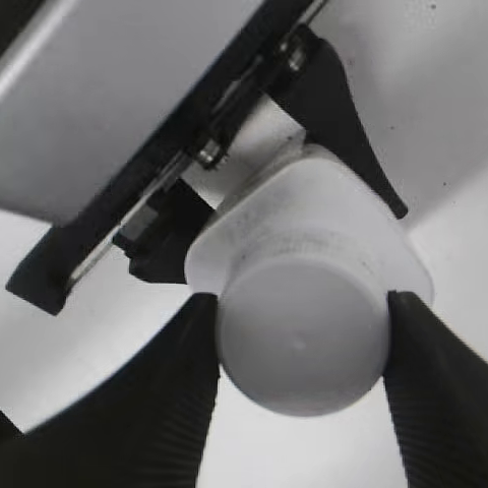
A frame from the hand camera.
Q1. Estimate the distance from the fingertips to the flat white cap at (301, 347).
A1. 0.7 inches, roughly.

